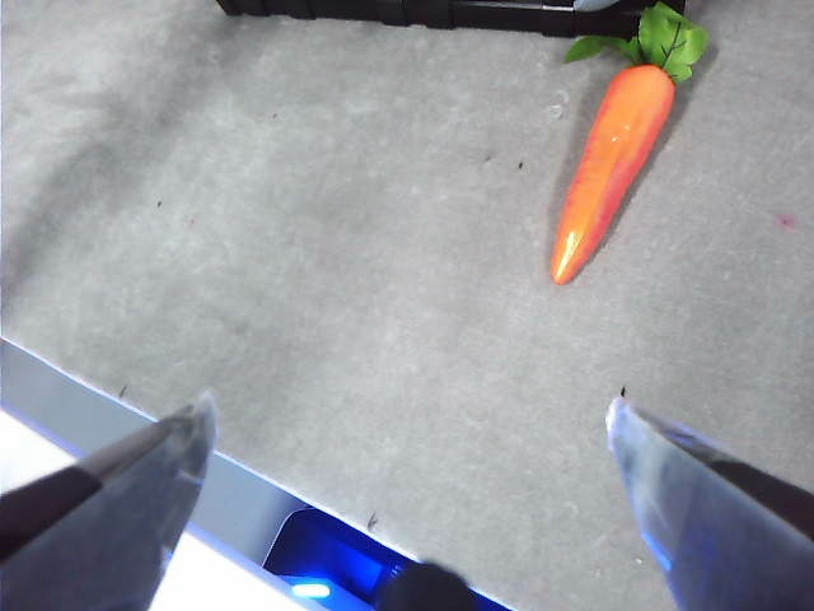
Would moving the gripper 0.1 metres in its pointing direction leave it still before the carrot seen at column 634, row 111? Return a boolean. True
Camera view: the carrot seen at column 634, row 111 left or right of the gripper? Right.
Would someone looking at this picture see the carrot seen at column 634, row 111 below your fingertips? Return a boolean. False.
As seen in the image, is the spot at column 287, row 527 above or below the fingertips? Below.
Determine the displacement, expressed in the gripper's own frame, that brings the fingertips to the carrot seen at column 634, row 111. Right 0.128 metres / up 0.055 metres / forward 0.240 metres.
